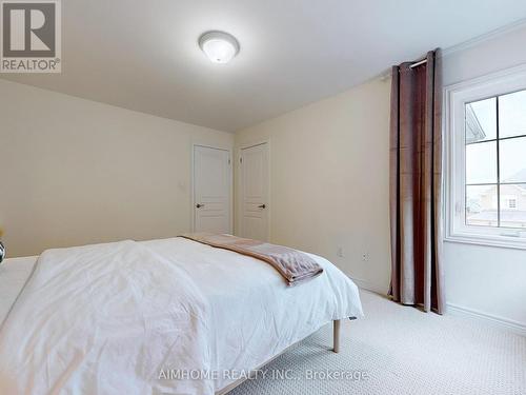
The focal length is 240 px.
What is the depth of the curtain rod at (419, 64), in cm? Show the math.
Opposite edges: (409, 67), (427, 60)
True size ~ 18.3 cm
Size in pixels = sqrt((427 - 409)**2 + (67 - 60)**2) = 19 px
Depth = focal length * true size / size in pixels = 240 * 18.3 / 19 = 231.2 cm
